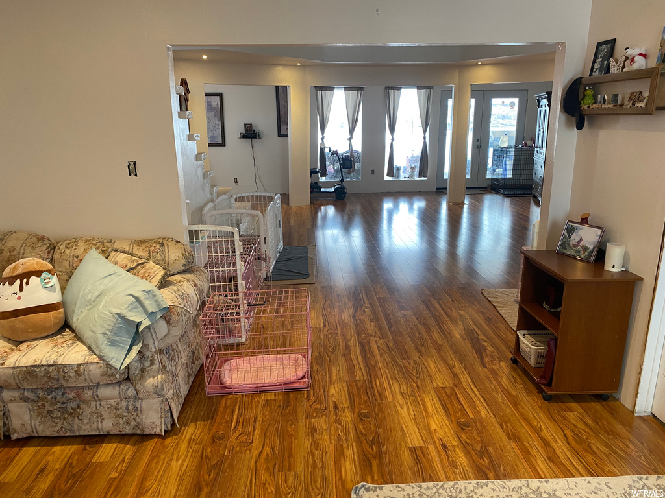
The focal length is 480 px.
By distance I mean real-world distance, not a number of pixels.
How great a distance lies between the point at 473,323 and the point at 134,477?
2537mm

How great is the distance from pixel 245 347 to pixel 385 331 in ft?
3.39

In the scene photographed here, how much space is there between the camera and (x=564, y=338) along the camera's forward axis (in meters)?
2.53

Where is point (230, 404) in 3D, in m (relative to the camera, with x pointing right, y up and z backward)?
(-0.57, -0.87, -2.68)

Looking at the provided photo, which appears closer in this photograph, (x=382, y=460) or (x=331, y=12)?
(x=382, y=460)

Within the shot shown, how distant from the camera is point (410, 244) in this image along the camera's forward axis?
6012 millimetres

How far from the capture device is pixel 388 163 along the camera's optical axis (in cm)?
976

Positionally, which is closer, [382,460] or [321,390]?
[382,460]

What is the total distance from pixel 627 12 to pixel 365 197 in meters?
7.04

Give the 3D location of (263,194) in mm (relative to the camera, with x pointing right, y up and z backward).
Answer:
(-748, 599, -5246)

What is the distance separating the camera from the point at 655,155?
7.64 feet

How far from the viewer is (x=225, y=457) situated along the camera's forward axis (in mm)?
2266

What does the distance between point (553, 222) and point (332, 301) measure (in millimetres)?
1886

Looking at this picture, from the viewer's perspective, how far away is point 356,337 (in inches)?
137

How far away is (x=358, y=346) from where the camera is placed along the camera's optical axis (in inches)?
132

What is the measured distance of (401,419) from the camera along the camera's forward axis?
2541 millimetres

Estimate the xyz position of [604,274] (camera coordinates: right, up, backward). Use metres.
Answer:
(1.42, -0.13, -2.50)

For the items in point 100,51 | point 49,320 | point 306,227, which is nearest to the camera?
point 49,320

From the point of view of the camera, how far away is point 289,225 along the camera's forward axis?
714 centimetres

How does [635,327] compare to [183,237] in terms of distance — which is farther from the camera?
[183,237]

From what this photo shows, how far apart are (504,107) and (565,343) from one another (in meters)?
8.14

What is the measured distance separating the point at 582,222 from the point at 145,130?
270 cm

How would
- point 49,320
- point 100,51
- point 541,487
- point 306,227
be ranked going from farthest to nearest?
point 306,227 > point 100,51 > point 49,320 > point 541,487
